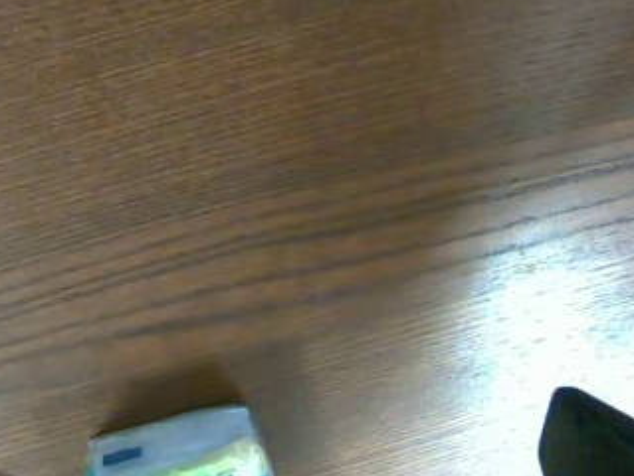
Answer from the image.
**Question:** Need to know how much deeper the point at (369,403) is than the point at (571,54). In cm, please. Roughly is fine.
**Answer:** approximately 3 cm

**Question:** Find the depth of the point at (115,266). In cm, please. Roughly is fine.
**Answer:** approximately 18 cm

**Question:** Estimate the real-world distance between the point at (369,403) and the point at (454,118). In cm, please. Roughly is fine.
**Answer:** approximately 10 cm

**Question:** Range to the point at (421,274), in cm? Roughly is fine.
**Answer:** approximately 21 cm

